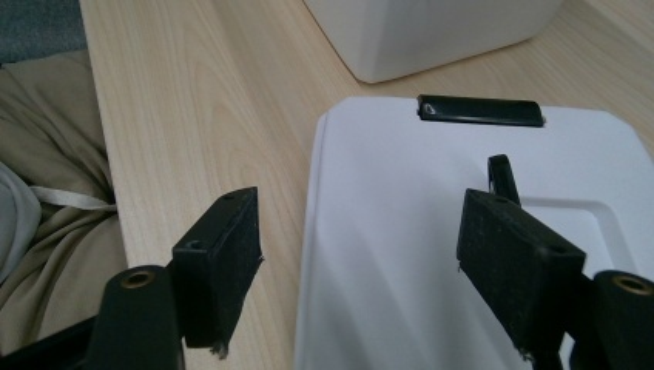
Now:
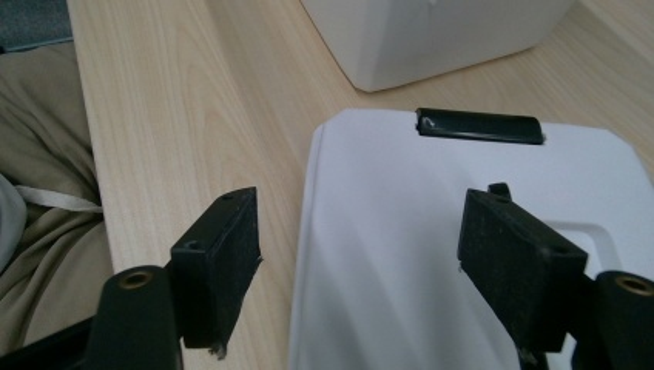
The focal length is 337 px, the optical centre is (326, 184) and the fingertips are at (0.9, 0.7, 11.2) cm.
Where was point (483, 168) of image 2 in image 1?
[484, 151]
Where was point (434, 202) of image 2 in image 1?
[435, 191]
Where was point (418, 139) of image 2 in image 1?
[420, 124]
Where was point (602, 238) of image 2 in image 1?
[605, 215]
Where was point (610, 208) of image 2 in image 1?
[612, 186]
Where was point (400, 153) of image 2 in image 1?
[401, 140]
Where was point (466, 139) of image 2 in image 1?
[467, 123]
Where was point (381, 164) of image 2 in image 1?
[384, 148]
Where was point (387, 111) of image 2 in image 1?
[389, 98]
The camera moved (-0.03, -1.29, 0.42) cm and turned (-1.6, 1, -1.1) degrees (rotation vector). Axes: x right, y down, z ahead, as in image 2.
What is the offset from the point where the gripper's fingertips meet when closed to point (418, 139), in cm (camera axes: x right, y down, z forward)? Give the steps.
Match in image 1: (420, 124)
Lens distortion: small
Without the rotation = (420, 124) rotated by (1.6, -1, 1.1) degrees = (415, 116)
Shift in y = 116 − 139 = -23 px
Pixels from centre = 116 − 184 = -68 px
Depth = (focal length × move down − pixels from centre × move ahead) / shift = (337 × (-1.29) − (-68) × 0.42) / (-23) = (-434.73 − (-28.56)) / (-23) = -406.17 / (-23) = 17.7 cm
Right of the camera = (x − centre x) × depth / focal length = (418 − 326) × 17.7 / 337 = 4.8 cm
Down from the camera = (y − centre y) × depth / focal length = (139 − 184) × 17.7 / 337 = -2.4 cm
From the fingertips = (right, down, depth) − fingertips = (4.8, -2.4, 17.7) − (0.9, 0.7, 11.2) = (3.9, -3.1, 6.5) cm
If I closed now, would that point be between the fingertips? no
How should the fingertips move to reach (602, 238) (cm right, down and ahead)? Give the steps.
Match in image 1: (605, 215)
Lens distortion: small
Without the rotation = (605, 215) rotated by (1.6, -1, 1.1) degrees = (594, 210)
Shift in y = 210 − 238 = -28 px
Pixels from centre = 210 − 184 = 26 px
Depth = (focal length × move down − pixels from centre × move ahead) / shift = (337 × (-1.29) − 26 × 0.42) / (-28) = (-434.73 − 10.92) / (-28) = -445.65 / (-28) = 15.9 cm
Right of the camera ≈ 13.2 cm
Down from the camera ≈ 2.6 cm
From the fingertips = (right, down, depth) − fingertips = (13.2, 2.6, 15.9) − (0.9, 0.7, 11.2) = (12.3, 1.9, 4.7) cm
If I closed now, would that point be between the fingertips? no
